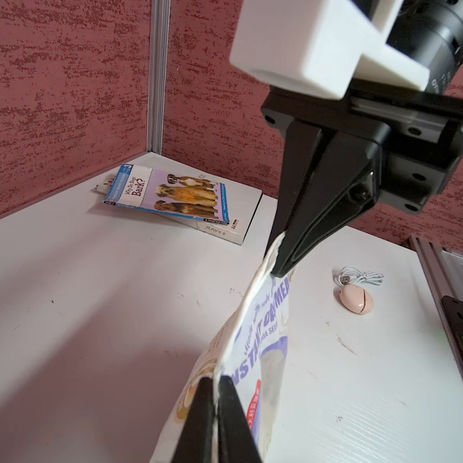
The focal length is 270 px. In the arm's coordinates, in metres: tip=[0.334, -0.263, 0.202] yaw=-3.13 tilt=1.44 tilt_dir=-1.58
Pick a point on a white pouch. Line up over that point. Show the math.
White pouch: at (246, 352)
Going straight down, the gripper lands: below the image
Gap right in the image ≈ 0.019 m
Gap up in the image ≈ 0.031 m
Image right, in the arm's axes = (cos(yaw), sin(yaw)) = (cos(-3.13), sin(-3.13)) = (-1.000, -0.012)
Image up, in the arm's axes = (-sin(yaw), cos(yaw)) = (0.012, -1.000)
Move = gap right × image right + gap up × image up = 0.019 × (-1.000, -0.012) + 0.031 × (0.012, -1.000) = (-0.019, -0.031) m
New position = tip + move = (0.334, -0.263) + (-0.019, -0.031) = (0.315, -0.294) m
Distance to move = √((-0.019)² + (-0.031)²) = 0.036 m
Lined up to begin with (within 0.02 m)? 0.036 ≥ 0.02, so no
